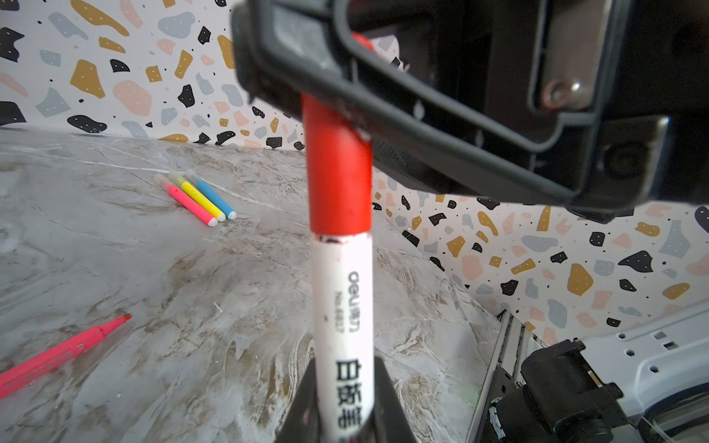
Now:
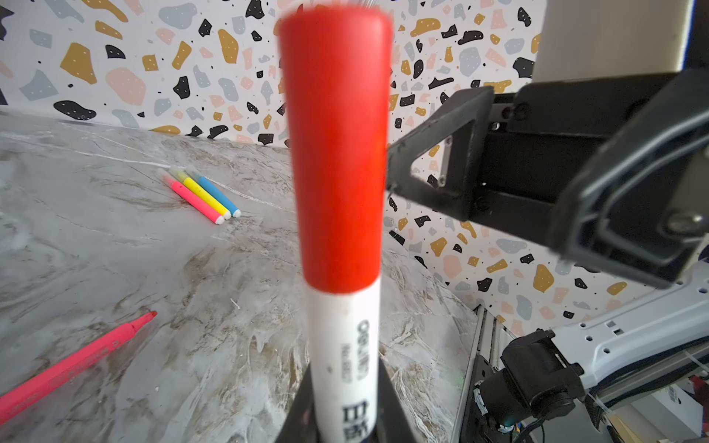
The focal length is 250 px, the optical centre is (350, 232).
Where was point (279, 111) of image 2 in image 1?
[286, 114]
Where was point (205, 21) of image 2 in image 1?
[204, 29]
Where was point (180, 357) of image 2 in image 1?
[150, 362]
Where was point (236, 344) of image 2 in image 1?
[213, 350]
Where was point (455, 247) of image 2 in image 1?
[475, 246]
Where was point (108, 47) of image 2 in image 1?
[112, 61]
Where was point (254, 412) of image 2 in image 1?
[222, 425]
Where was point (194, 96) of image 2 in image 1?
[199, 104]
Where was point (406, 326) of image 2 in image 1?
[411, 333]
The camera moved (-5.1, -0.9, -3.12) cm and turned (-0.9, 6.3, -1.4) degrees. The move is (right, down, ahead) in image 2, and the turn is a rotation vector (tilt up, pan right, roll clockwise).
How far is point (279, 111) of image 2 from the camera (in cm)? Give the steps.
Match in image 1: (286, 114)
Lens distortion: small, but non-square pixels can throw off triangulation
Depth ~ 73.4 cm
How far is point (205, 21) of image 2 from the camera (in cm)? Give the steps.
Match in image 1: (204, 29)
Lens distortion: small, but non-square pixels can throw off triangulation
Depth ~ 48.1 cm
